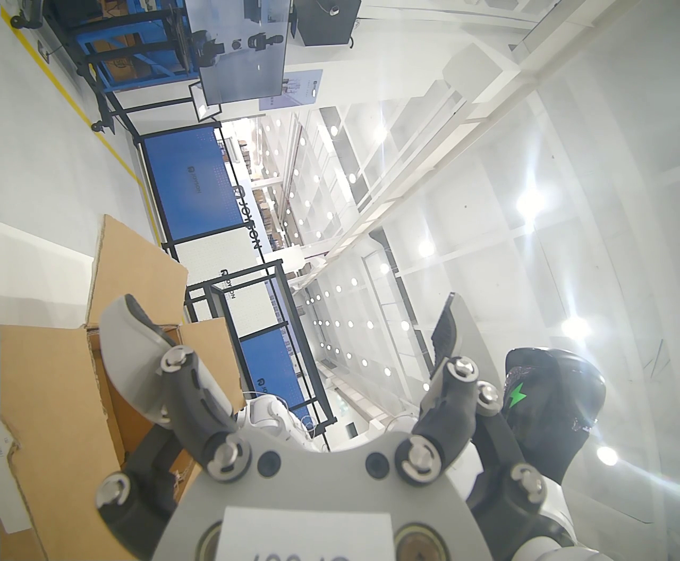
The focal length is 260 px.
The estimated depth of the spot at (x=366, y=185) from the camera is 5.95 m.
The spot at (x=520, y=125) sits 4.14 m from the camera.
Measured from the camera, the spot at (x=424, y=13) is 3.18 m away.
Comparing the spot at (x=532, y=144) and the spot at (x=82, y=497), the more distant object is the spot at (x=532, y=144).
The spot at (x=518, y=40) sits 3.60 m from the camera.
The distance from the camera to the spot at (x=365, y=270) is 6.72 m.
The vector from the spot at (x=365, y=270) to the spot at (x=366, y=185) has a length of 2.10 m.
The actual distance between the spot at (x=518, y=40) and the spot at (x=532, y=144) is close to 1.62 m.
